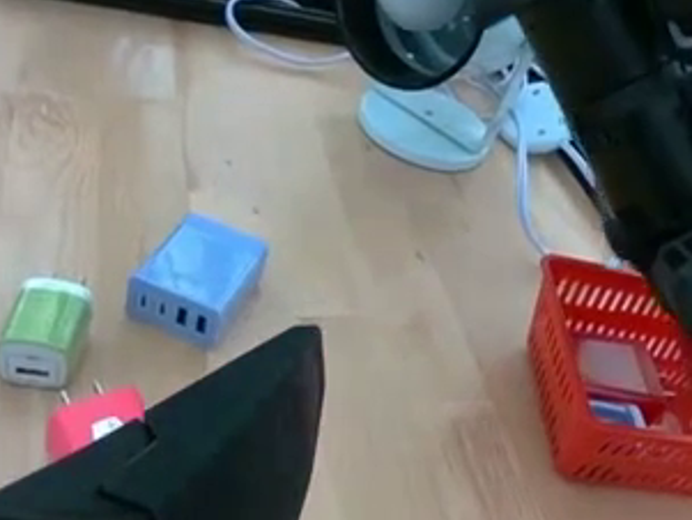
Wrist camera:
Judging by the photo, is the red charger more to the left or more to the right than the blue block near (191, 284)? Left
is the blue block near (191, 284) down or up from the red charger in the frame Up
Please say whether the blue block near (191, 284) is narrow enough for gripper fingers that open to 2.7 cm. No
